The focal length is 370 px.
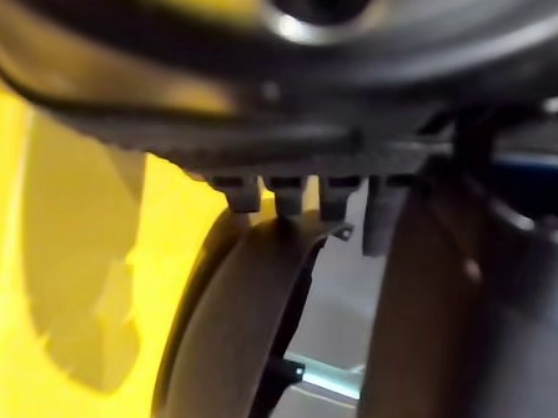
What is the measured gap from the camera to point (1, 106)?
7.3cm

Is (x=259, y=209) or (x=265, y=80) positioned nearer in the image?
(x=265, y=80)

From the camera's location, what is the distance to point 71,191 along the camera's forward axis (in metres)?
0.093

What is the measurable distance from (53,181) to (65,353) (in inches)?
1.95

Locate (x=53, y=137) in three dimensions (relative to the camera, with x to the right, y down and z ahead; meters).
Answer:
(-0.047, -0.014, 0.083)

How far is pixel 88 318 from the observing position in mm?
108

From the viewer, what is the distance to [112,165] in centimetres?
10.2

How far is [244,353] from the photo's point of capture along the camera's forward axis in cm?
14.3

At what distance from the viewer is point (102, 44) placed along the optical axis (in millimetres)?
47

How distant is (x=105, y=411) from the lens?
0.127m

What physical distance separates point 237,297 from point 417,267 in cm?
11.1

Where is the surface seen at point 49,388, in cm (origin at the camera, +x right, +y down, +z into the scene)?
(-6.2, 4.9, 10.2)

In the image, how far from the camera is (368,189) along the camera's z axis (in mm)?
108

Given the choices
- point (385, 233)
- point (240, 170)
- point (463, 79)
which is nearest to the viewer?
point (463, 79)

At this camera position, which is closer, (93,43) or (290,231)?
(93,43)

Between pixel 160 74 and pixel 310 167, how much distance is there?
0.034 meters

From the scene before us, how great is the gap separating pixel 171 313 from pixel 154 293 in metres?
0.018

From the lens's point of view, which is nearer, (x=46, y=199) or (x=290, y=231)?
(x=46, y=199)

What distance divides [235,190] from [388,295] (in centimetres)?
7.9

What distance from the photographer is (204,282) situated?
0.167 meters

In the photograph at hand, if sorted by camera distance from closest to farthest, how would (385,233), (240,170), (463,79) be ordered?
1. (463,79)
2. (240,170)
3. (385,233)

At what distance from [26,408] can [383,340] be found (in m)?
0.095

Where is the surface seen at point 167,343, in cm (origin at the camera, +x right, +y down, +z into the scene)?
(-4.6, 5.6, 15.4)
